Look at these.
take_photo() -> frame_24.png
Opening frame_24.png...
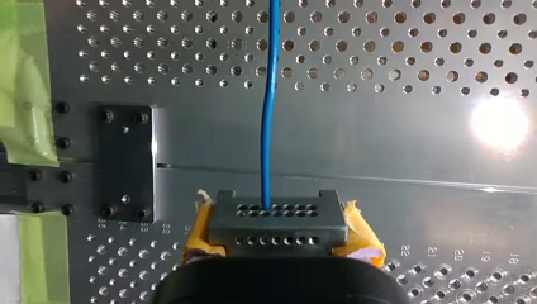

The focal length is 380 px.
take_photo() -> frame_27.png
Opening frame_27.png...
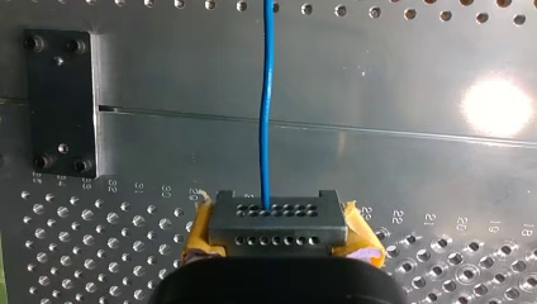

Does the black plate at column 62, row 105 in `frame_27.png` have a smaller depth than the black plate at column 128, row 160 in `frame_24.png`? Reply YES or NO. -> YES
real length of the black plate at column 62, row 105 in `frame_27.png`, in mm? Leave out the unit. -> 99
